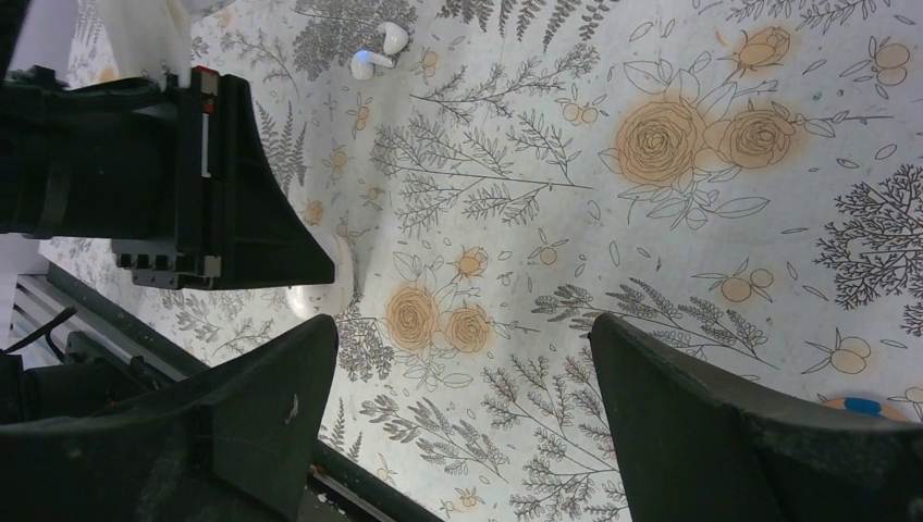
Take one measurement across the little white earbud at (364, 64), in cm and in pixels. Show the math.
Physical size ~ 2.4 cm
Edges: (352, 71), (383, 55)
Size in pixels = sqrt((383 - 352)**2 + (71 - 55)**2) = 35 px
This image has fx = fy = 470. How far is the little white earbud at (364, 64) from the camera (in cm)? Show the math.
Distance = focal length * physical size / size in pixels = 470 * 2.4 / 35 = 32.2 cm
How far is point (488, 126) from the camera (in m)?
0.275
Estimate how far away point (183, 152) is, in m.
0.195
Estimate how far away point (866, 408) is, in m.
0.181
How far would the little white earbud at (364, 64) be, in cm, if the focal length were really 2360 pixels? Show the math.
Distance = focal length * physical size / size in pixels = 2360 * 2.4 / 35 = 161.8 cm
